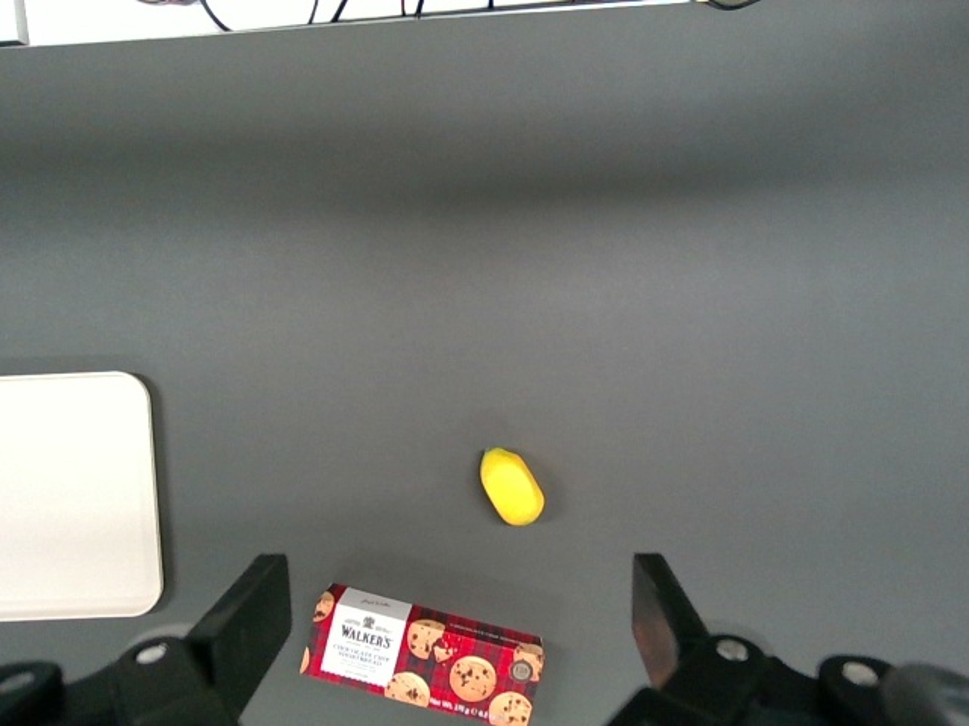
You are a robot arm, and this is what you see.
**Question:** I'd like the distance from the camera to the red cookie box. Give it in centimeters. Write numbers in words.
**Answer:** Fifty-six centimetres

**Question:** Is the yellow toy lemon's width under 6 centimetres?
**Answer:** Yes

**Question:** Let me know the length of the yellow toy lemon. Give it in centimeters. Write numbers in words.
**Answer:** Eight centimetres

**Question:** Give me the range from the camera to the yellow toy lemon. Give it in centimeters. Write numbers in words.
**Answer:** Fifty-six centimetres

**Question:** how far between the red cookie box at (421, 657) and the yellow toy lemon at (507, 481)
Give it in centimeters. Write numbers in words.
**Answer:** Eighteen centimetres

